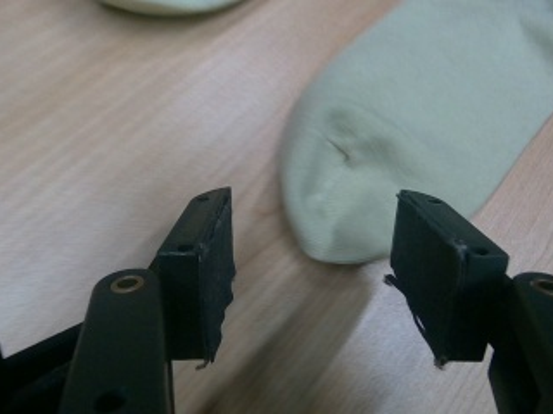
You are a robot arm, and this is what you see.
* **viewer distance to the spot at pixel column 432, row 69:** 14.3 cm.
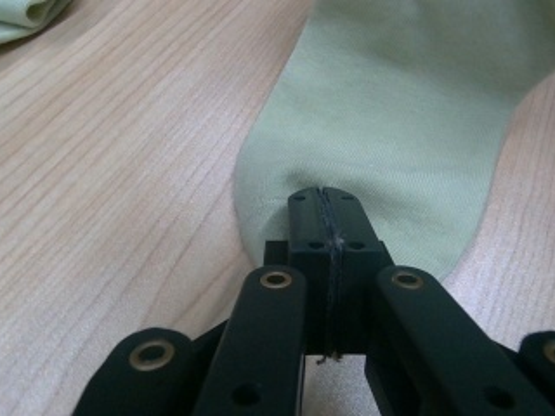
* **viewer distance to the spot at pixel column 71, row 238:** 11.1 cm.
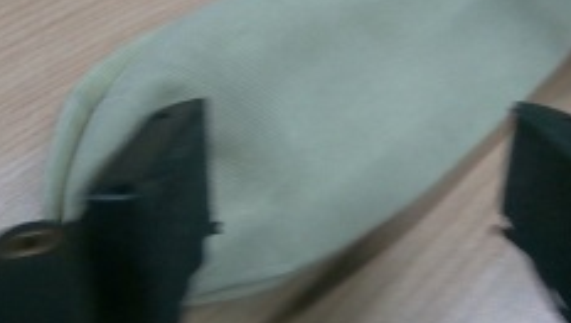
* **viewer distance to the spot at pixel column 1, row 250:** 6.8 cm.
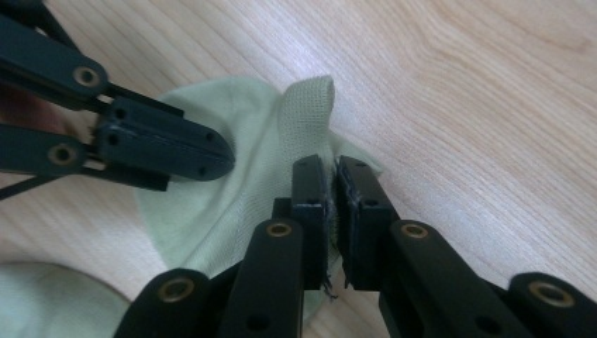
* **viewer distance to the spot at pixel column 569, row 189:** 12.1 cm.
